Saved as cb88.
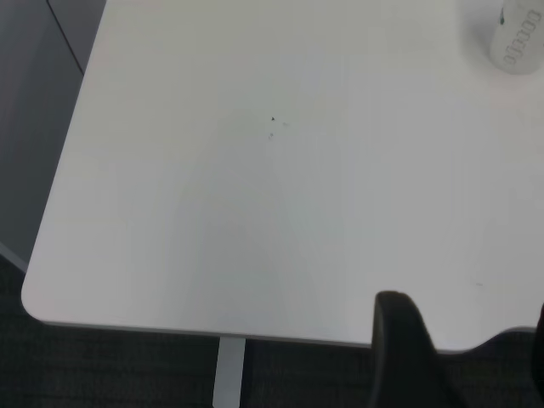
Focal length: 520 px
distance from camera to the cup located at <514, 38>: 55.4 cm
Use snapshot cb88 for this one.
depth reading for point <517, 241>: 50.7 cm
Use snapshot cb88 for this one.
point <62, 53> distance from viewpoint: 105.0 cm
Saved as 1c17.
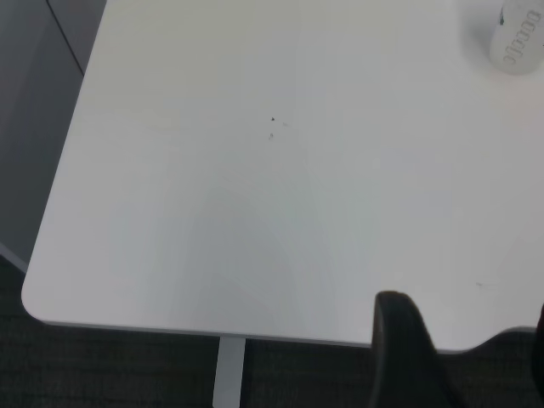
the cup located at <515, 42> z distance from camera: 55.7 cm
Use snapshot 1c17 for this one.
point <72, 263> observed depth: 50.6 cm
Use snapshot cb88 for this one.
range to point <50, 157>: 104.5 cm
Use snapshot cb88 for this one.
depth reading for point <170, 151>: 55.6 cm
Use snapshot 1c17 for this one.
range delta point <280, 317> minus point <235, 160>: -7.2 cm
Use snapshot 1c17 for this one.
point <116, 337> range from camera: 124.3 cm
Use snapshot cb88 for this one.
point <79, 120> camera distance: 57.5 cm
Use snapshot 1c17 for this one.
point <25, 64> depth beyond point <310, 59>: 32.0 cm
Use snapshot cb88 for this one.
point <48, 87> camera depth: 100.9 cm
